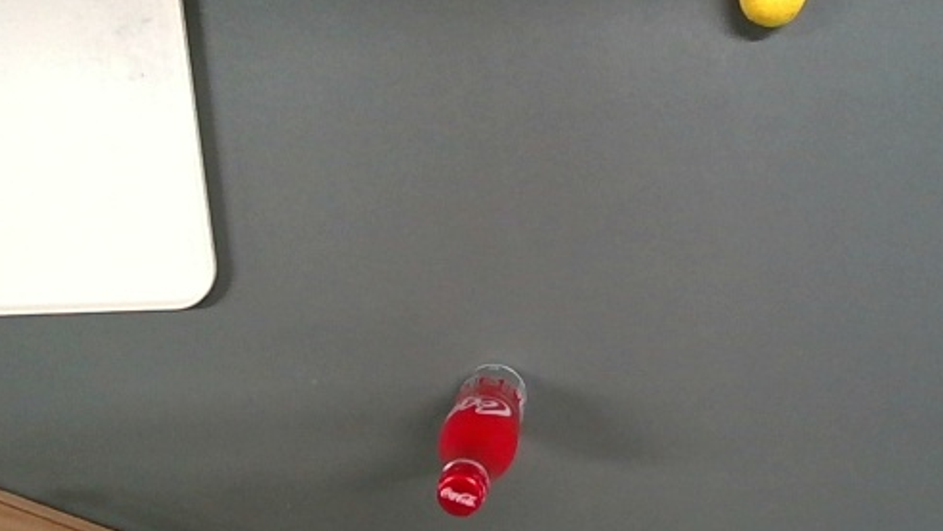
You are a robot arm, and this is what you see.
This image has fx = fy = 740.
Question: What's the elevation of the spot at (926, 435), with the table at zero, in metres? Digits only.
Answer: 0.000

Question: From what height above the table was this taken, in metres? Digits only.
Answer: 0.580

